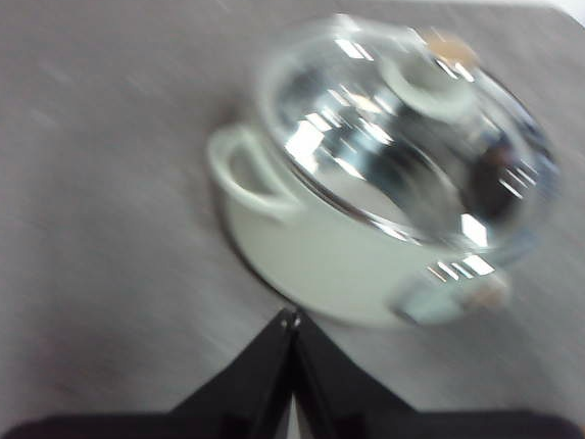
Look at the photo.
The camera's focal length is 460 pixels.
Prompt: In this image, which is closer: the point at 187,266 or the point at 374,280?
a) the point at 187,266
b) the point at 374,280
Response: b

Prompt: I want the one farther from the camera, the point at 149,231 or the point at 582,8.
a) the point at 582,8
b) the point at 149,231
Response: a

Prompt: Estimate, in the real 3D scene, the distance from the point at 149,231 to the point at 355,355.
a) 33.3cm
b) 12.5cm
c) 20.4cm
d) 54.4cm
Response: c

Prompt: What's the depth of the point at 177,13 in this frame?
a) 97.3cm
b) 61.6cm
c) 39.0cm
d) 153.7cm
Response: b

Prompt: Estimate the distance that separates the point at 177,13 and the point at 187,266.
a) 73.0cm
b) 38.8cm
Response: b

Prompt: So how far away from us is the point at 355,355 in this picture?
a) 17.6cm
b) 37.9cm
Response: b

